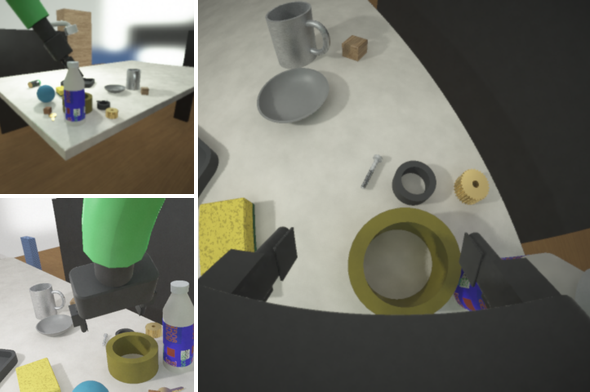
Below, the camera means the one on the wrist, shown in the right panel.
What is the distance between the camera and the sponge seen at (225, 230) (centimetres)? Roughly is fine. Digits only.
19
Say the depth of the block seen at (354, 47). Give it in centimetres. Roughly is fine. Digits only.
29
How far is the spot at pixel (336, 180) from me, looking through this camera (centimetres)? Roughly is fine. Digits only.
25
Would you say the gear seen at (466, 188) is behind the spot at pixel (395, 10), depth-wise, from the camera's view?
no
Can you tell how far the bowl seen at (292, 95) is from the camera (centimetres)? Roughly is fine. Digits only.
27
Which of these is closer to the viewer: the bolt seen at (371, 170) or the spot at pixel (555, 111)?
bolt seen at (371, 170)
